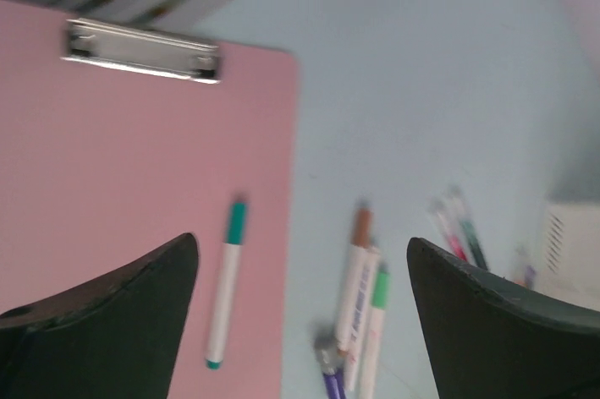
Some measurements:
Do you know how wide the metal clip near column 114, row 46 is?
28 millimeters.
